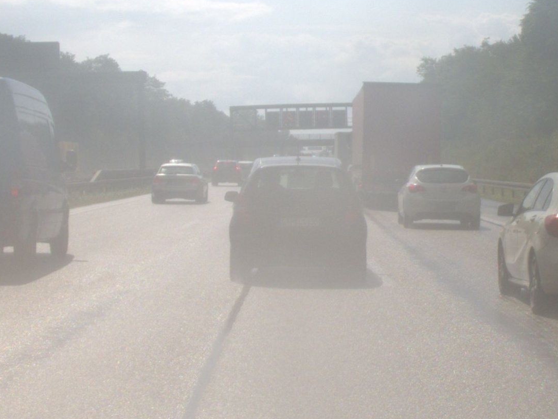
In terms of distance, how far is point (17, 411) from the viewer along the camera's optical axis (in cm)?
1068

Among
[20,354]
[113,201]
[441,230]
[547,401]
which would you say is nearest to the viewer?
[547,401]

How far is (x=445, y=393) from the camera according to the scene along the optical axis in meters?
11.5

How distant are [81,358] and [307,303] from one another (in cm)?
565

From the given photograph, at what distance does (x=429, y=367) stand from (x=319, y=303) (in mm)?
5606

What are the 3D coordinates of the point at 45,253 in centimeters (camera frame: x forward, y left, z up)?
(2435, 322, -60)

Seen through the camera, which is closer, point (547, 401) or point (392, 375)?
point (547, 401)

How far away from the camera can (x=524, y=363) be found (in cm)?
1323

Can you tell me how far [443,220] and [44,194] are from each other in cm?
1738

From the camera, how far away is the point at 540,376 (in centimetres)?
1246

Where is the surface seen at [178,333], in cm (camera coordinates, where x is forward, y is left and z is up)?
(1541, 87, -108)

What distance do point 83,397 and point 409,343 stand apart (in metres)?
4.06

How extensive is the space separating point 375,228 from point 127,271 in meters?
4.37

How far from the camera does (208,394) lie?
38.7 ft

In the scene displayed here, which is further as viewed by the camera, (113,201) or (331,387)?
(113,201)

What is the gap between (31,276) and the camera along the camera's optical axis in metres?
22.9

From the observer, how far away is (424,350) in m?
14.2

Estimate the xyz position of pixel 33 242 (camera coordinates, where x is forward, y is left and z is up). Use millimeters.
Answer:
(23221, 3228, -426)

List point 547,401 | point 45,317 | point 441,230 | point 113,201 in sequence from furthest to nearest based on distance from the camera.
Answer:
point 113,201
point 441,230
point 45,317
point 547,401

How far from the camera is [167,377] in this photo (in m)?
12.5

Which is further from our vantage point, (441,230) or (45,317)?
(441,230)

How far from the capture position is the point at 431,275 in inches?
928

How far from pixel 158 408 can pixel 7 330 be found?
5205 mm
